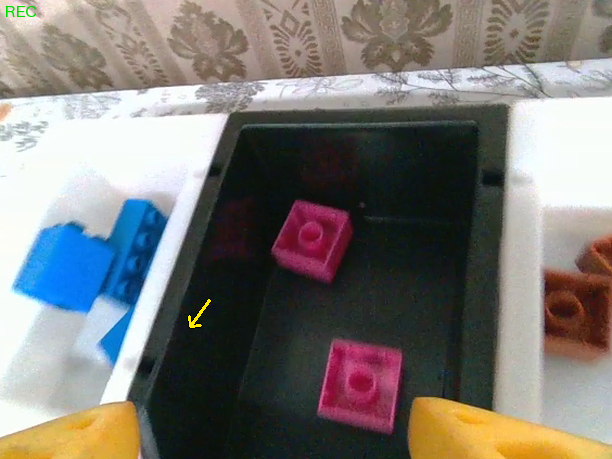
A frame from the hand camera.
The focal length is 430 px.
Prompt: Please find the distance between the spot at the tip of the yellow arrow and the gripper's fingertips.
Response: Approx. 3.4 inches

